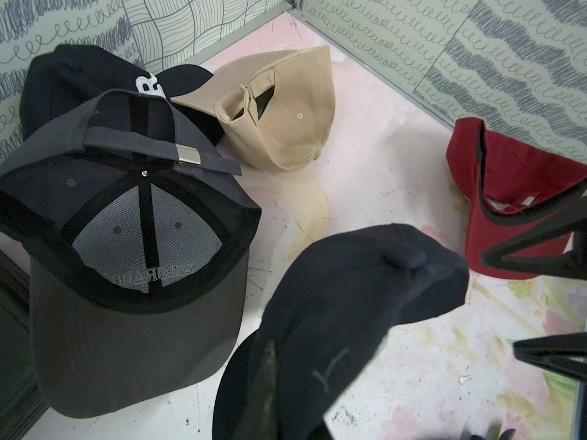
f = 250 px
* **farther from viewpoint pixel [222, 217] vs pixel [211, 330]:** Pixel [222, 217].
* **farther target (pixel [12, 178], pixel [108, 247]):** Pixel [108, 247].
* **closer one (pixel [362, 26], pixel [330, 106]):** Pixel [330, 106].
